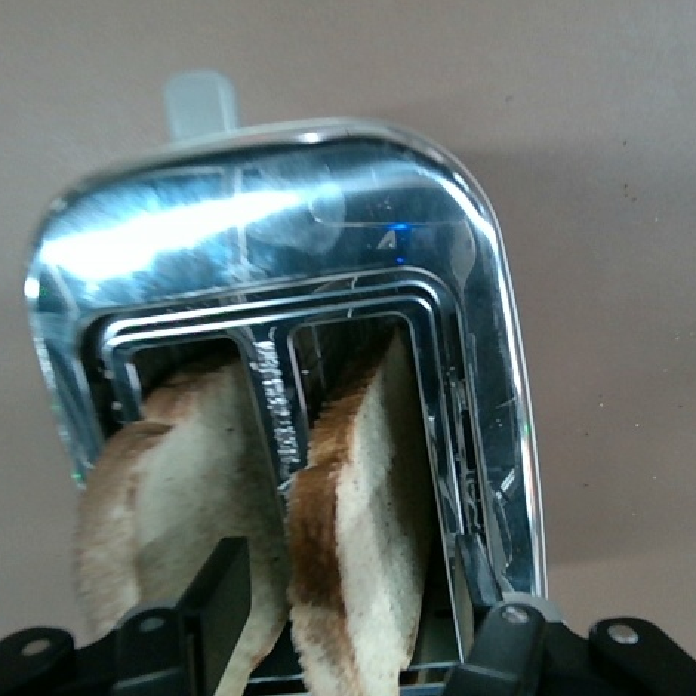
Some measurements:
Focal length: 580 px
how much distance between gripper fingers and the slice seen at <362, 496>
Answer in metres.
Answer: 0.019 meters
